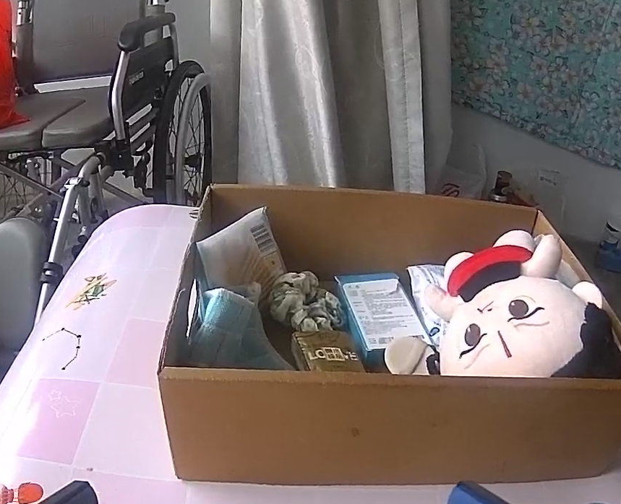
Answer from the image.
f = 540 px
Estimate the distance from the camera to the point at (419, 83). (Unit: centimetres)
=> 94.2 cm
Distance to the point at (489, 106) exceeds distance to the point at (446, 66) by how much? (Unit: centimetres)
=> 58.2 cm
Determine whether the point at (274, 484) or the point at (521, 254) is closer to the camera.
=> the point at (274, 484)
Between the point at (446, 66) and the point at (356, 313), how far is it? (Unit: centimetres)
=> 65.9 cm
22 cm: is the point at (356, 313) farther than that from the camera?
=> yes
